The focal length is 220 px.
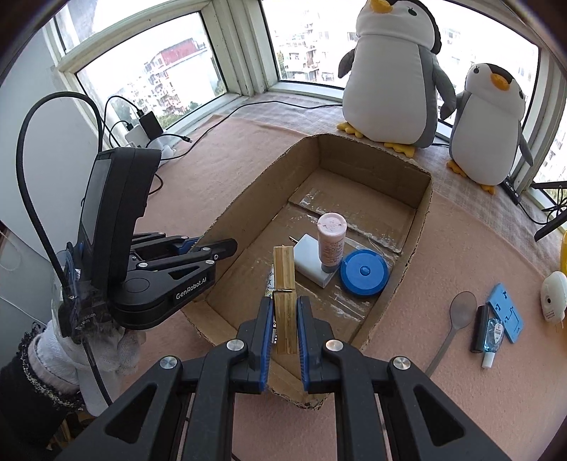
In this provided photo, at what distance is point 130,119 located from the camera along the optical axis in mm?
350

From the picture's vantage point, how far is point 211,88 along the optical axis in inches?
19.18

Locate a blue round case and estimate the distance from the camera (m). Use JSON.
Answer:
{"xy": [363, 271], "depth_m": 0.205}

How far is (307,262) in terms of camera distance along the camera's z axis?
0.692 feet

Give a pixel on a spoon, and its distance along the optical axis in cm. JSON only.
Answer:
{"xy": [457, 319], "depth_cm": 16.7}

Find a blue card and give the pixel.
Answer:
(507,312)

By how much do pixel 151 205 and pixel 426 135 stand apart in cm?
50.1

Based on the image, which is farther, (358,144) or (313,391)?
(358,144)

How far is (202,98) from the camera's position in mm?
490

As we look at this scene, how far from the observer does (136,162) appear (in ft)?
0.286

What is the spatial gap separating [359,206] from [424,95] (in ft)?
0.709

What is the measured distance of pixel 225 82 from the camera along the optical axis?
502 mm

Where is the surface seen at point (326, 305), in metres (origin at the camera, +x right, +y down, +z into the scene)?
(0.041, 0.058, 0.208)

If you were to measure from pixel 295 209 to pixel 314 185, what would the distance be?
1.77 inches

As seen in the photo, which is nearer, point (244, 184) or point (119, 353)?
point (119, 353)

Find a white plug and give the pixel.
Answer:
[553,298]

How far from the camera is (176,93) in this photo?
427 millimetres

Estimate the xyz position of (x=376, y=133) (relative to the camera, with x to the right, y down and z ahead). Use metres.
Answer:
(0.157, -0.192, 0.313)

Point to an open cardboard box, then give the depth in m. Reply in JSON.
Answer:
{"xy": [372, 156], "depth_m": 0.237}

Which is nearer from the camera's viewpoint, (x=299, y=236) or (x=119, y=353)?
(x=119, y=353)

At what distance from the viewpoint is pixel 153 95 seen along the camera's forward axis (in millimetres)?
385

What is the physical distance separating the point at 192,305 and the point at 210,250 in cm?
6.1

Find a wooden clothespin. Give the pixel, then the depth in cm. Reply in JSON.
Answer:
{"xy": [284, 280], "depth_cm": 11.7}
